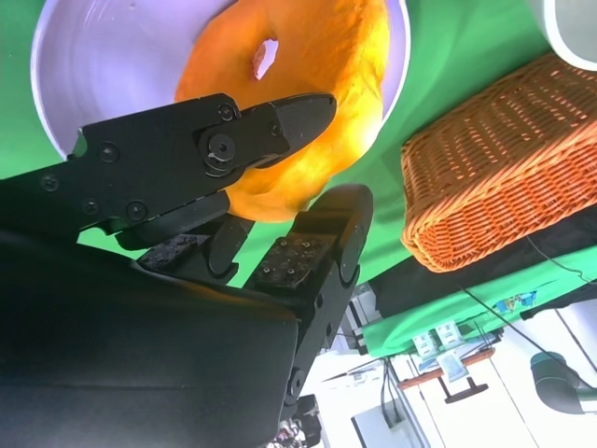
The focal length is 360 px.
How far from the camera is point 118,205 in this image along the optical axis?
0.227ft

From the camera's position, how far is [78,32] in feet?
0.502

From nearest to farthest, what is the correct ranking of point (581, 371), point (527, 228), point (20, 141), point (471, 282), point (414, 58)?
point (20, 141), point (414, 58), point (527, 228), point (471, 282), point (581, 371)

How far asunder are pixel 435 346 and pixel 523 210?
1.768ft

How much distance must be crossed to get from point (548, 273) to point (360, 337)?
420 millimetres

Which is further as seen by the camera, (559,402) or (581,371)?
(581,371)

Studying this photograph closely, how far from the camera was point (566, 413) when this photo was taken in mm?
1106

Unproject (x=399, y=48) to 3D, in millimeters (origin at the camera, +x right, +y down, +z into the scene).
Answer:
(53, -97, 199)

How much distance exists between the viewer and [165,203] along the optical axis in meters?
0.075

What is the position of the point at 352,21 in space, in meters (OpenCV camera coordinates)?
(0.017, -0.070, 0.125)

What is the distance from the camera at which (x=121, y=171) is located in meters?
0.069

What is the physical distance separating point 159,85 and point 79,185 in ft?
0.486

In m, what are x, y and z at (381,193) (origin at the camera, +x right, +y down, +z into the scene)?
(0.080, -0.030, 0.372)

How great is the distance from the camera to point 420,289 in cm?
81.9

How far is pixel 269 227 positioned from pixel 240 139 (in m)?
0.272

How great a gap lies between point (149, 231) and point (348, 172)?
25.7 centimetres

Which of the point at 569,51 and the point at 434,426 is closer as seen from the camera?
the point at 569,51

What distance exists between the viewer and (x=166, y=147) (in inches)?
2.90

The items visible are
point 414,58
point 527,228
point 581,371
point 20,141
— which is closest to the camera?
point 20,141

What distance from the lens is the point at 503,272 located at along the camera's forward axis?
2.470 feet

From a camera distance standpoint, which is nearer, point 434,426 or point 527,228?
point 527,228

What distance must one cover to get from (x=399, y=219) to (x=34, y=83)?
1.227ft

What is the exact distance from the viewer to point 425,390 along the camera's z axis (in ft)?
5.590
